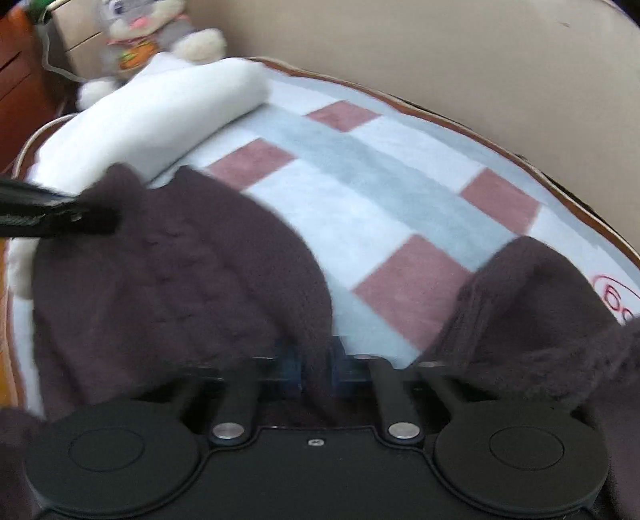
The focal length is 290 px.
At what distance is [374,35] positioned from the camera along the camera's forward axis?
0.304 m

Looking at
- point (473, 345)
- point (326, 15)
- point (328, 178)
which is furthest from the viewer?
point (326, 15)

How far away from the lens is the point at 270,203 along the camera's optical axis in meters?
0.251

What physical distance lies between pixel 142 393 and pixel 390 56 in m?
0.432

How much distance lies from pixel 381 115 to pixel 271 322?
0.286 metres

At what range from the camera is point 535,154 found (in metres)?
0.249

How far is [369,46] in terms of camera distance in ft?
1.060

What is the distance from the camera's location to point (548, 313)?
0.129 meters

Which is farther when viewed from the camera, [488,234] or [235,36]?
[235,36]

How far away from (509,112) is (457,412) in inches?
13.38

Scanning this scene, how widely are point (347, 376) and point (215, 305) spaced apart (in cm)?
9.7

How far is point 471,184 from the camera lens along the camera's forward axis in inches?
9.44

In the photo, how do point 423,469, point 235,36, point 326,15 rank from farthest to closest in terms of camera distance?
point 235,36 → point 326,15 → point 423,469

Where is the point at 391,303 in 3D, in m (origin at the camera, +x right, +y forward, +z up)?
(0.051, 0.191, -0.018)

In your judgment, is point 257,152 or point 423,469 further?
point 257,152

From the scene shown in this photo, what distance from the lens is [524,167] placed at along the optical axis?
0.254 m

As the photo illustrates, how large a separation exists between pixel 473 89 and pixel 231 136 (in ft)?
0.955

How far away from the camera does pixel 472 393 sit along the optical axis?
0.072 meters

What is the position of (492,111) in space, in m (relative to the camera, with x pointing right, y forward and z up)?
(0.206, 0.263, 0.189)

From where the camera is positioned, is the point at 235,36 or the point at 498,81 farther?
the point at 235,36

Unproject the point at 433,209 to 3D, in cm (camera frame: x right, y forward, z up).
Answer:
(9.7, 22.8, 5.4)

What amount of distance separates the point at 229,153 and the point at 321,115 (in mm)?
117

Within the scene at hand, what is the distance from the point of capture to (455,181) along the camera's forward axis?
9.56 inches
